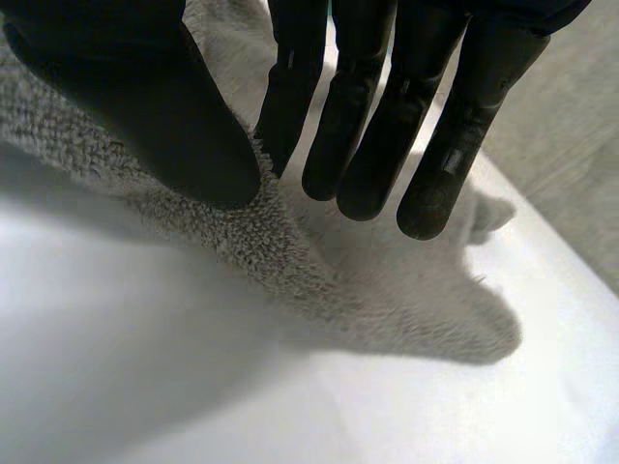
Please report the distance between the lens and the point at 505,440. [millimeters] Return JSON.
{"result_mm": 187}
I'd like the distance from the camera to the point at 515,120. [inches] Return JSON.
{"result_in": 23.4}
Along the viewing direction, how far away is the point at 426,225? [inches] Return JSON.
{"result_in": 4.5}
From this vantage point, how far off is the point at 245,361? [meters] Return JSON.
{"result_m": 0.138}
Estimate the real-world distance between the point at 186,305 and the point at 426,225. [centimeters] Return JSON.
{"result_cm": 8.9}
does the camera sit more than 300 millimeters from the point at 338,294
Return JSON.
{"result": false}
